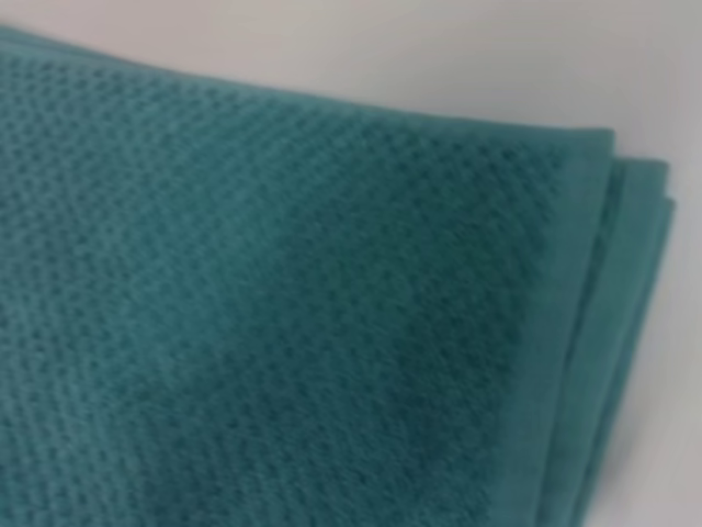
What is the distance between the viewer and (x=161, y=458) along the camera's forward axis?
0.253m

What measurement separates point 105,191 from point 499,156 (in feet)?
0.484

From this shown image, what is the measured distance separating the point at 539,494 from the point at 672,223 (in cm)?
10.9

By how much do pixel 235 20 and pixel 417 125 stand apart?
8.1cm

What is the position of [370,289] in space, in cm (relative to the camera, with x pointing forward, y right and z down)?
(24.9, 1.4, 1.2)

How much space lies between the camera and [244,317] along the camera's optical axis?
0.832ft

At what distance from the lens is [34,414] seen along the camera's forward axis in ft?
0.848

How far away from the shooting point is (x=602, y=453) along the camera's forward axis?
24.8 centimetres

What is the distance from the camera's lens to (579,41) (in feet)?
0.825

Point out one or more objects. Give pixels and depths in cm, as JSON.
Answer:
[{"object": "towel", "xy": [275, 309], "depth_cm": 25.3}]

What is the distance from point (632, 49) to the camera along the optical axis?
0.251 metres

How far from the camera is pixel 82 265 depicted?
10.22 inches

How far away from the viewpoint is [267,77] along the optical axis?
26.0 cm

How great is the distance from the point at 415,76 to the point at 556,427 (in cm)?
13.7

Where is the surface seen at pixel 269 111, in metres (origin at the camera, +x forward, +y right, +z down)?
(0.257, -0.024, -0.055)
